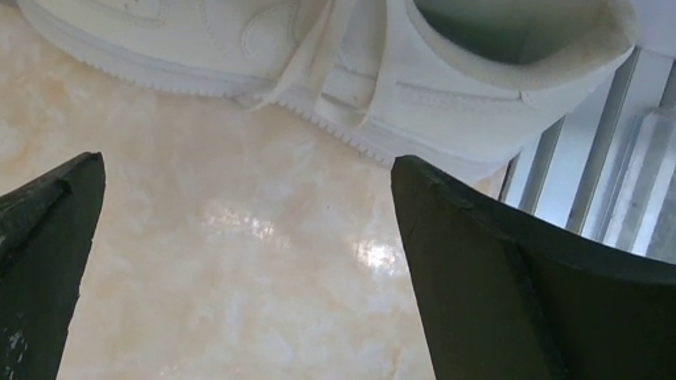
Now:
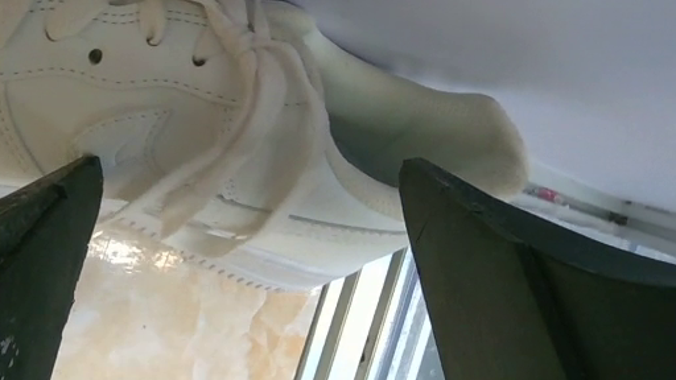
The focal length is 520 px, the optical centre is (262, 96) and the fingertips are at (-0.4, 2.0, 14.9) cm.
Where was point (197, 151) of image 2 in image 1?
[312, 24]
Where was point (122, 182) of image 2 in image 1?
[280, 61]
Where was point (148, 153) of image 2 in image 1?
[290, 35]
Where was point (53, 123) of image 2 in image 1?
[233, 19]
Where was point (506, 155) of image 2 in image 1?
[608, 24]
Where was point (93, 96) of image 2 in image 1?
out of view
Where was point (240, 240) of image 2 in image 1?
[365, 112]
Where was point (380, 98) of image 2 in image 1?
out of view
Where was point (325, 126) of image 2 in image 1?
[407, 1]
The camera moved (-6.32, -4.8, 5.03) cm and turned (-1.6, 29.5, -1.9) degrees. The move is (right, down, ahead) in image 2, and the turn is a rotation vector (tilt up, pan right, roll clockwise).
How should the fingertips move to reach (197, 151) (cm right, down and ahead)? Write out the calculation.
In image 1: (312, 24)
Lens distortion: small
Corrected for the turn = (312, 24) rotated by (1.6, -29.5, 1.9) degrees = (33, -1)
Shift in x = 33 - 197 = -164 px
Pixels from centre = 33 - 262 = -229 px
Depth = (focal length * move right - pixels from centre * move ahead) / shift = (520 * (-6.32) - (-229) * 5.03) / (-164) = (-3286.4 - (-1151.87)) / (-164) = -2134.53 / (-164) = 13.0 cm
Right of the camera = (x - centre x) * depth / focal length = (197 - 262) * 13.0 / 520 = -1.6 cm
Down from the camera = (y - centre y) * depth / focal length = (151 - 96) * 13.0 / 520 = 1.4 cm
From the fingertips = (right, down, depth) - fingertips = (-1.6, 1.4, 13.0) - (-0.4, 2.0, 14.9) = (-1.2, -0.6, -1.9) cm
Between the fingers? no
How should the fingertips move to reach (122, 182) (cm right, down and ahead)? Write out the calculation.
In image 1: (280, 61)
Lens distortion: small
Corrected for the turn = (280, 61) rotated by (1.6, -29.5, 1.9) degrees = (-8, 36)
Shift in y = 36 - 182 = -146 px
Pixels from centre = 36 - 96 = -60 px
Depth = (focal length * move down - pixels from centre * move ahead) / shift = (520 * (-4.8) - (-60) * 5.03) / (-146) = (-2496 - (-301.8)) / (-146) = -2194.2 / (-146) = 15.0 cm
Right of the camera = (x - centre x) * depth / focal length = (122 - 262) * 15.0 / 520 = -4.0 cm
Down from the camera = (y - centre y) * depth / focal length = (182 - 96) * 15.0 / 520 = 2.5 cm
From the fingertips = (right, down, depth) - fingertips = (-4.0, 2.5, 15.0) - (-0.4, 2.0, 14.9) = (-3.6, 0.5, 0.1) cm
Between the fingers? maybe
